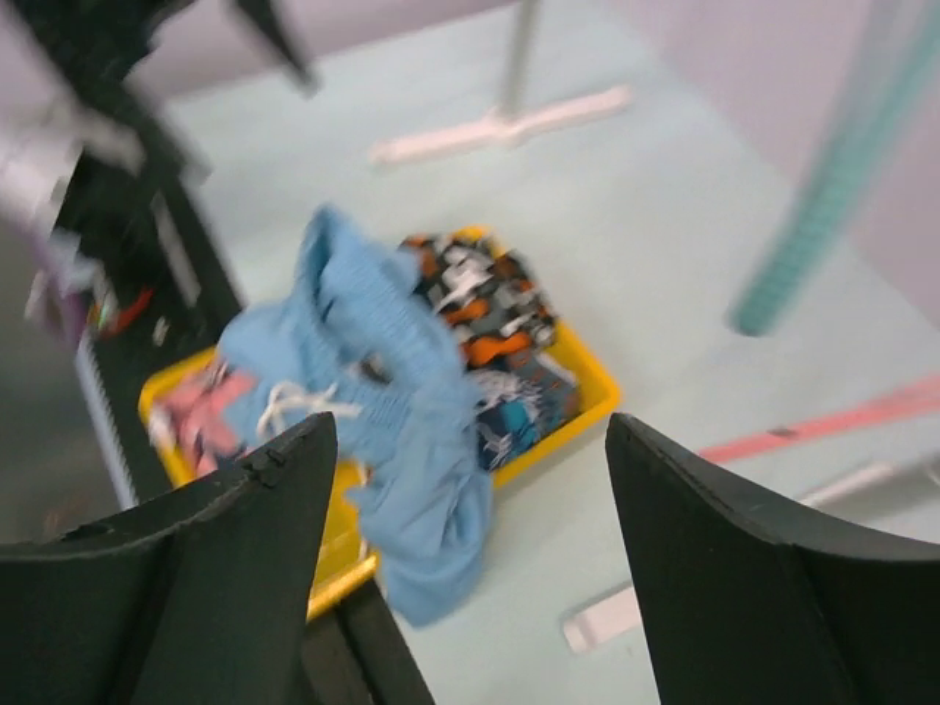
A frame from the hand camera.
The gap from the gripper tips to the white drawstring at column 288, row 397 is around 354 mm.
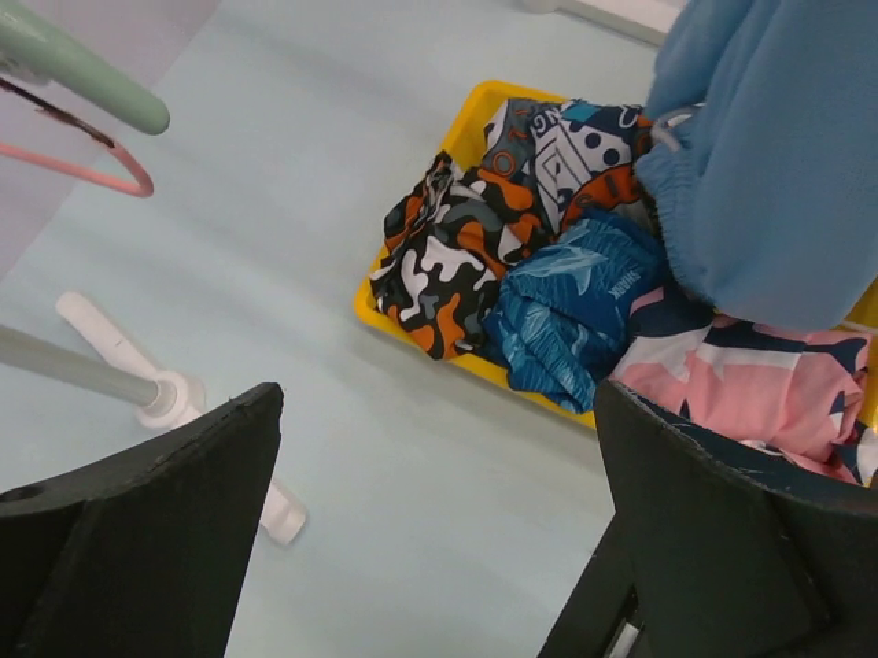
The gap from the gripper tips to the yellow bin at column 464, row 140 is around 375 mm.
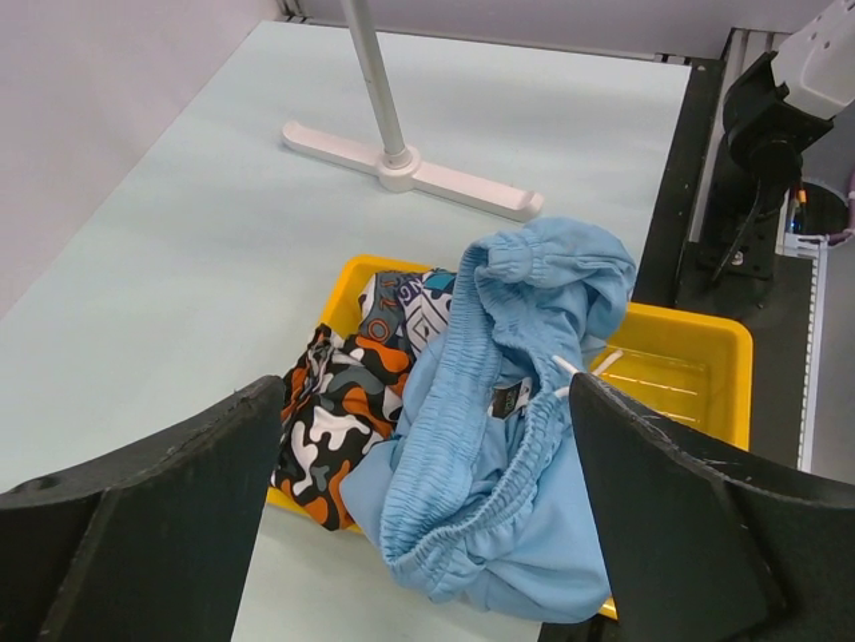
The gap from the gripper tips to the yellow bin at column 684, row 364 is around 406 mm.
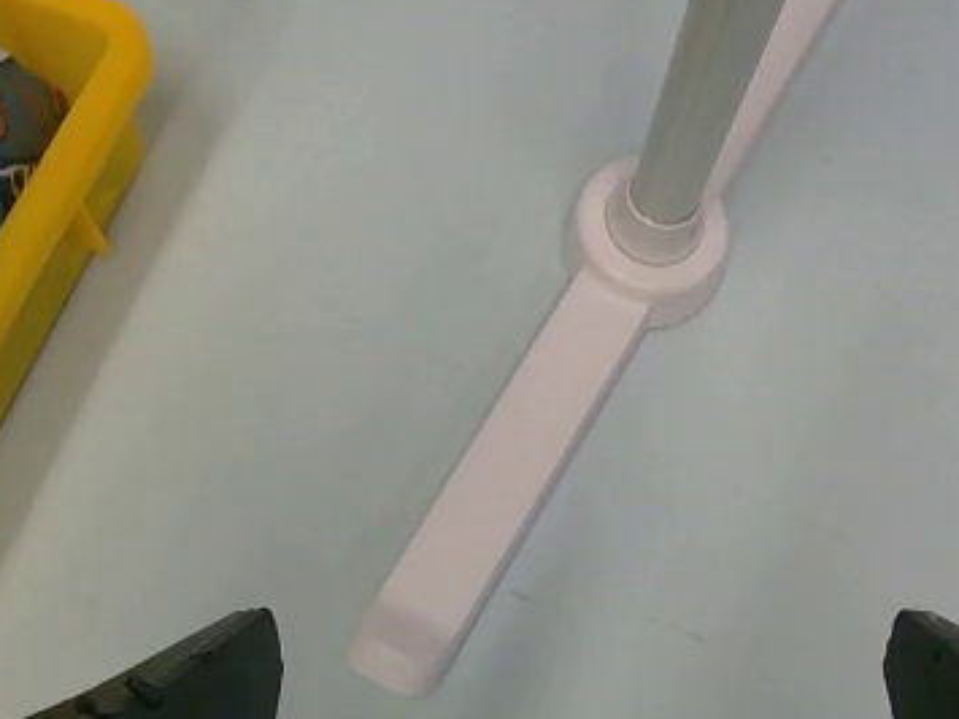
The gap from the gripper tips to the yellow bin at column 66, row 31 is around 298 mm.
